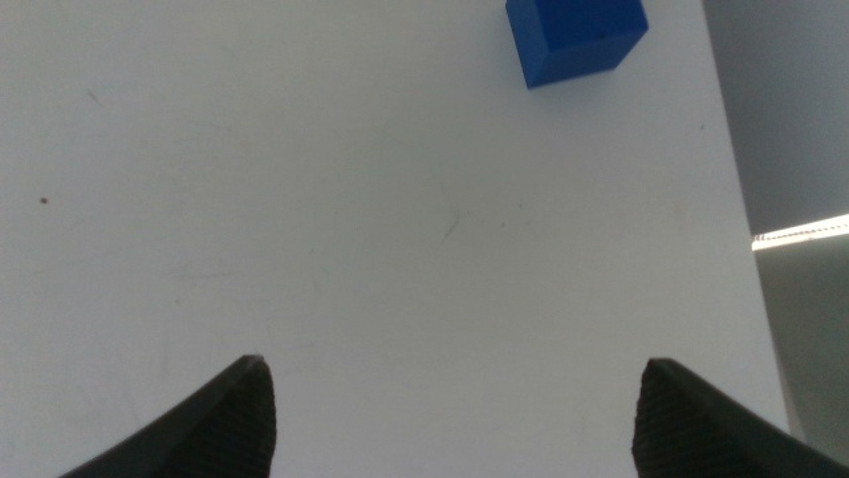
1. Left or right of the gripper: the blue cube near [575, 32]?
Right.
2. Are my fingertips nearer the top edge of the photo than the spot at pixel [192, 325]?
No.
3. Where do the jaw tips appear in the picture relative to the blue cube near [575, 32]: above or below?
Below.
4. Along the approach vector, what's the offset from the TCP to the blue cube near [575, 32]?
Approx. 19.6 centimetres.
